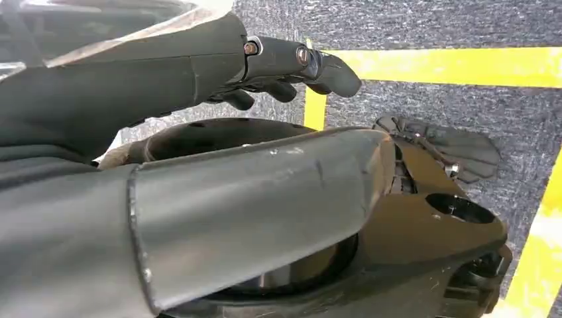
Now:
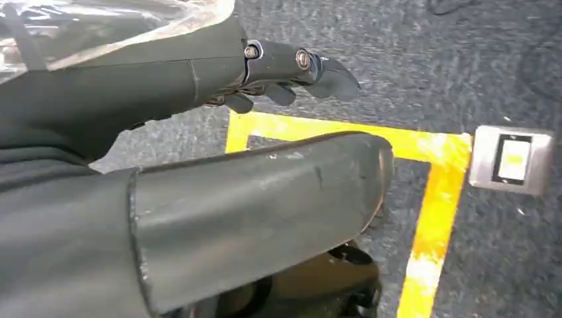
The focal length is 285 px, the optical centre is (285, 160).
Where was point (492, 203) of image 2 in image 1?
out of view
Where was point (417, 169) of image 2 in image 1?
[555, 101]
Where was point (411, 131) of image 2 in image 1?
[550, 48]
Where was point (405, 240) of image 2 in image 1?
[531, 191]
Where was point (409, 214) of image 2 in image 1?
[539, 159]
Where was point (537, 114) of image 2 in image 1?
out of view
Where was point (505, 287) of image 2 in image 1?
out of view
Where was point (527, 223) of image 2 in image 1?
out of view
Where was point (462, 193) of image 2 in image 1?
out of view
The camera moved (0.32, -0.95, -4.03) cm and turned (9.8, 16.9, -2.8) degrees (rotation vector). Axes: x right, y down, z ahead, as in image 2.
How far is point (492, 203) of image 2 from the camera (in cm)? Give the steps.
Same point in image 1: out of view, so can't triangulate
Depth by eye ≈ 53.9 cm
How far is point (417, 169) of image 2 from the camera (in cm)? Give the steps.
Same point in image 1: (555, 101)
Lens distortion: small
Corrected for the turn = (555, 101) rotated by (-9.8, -16.9, 2.8) degrees = (426, 166)
Disparity in x = 426 - 417 = 9 px, too small to triangulate
Depth by eye ≈ 57.5 cm
